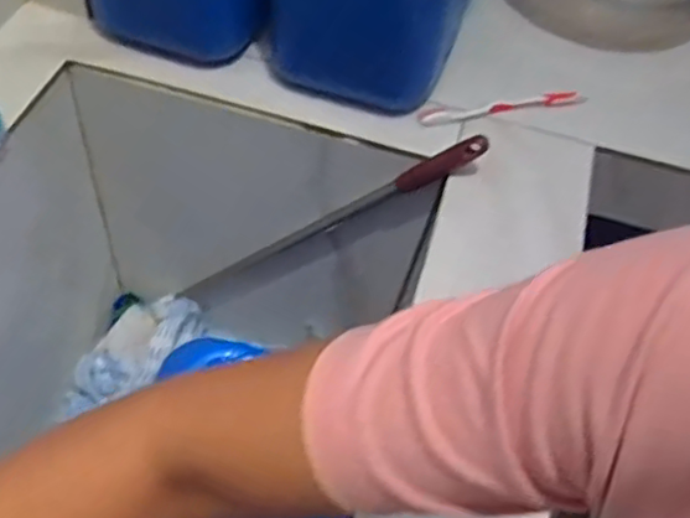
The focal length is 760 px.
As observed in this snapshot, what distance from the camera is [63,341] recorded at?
970 mm

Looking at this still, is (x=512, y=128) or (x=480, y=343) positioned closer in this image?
(x=480, y=343)

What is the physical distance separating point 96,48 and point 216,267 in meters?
0.305

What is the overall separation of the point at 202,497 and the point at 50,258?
2.224ft

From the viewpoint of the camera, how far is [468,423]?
247 millimetres

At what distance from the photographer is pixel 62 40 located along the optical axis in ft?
2.523

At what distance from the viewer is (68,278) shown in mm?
941

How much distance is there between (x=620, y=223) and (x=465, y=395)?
2.278 ft

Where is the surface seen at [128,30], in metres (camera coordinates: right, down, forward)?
(-0.221, -0.233, 0.768)

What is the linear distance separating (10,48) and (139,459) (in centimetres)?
60.7

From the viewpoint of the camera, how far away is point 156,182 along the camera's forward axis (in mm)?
862

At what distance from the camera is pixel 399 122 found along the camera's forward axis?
2.509ft

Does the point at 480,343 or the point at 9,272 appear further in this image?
the point at 9,272

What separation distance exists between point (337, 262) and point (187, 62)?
285 millimetres

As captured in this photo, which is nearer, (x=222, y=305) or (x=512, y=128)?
(x=512, y=128)

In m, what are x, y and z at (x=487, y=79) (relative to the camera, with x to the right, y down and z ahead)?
(0.197, -0.248, 1.066)

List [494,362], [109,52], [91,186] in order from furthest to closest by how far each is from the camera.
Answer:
1. [91,186]
2. [109,52]
3. [494,362]

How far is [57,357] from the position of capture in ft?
3.172

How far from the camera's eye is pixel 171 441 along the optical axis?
0.992 ft

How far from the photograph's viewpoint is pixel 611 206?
86.6 centimetres

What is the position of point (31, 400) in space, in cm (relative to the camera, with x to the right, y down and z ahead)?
(-39.7, 18.0, 95.2)

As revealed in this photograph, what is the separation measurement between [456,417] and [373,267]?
0.661 metres

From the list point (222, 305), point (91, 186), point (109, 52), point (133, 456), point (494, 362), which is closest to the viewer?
point (494, 362)
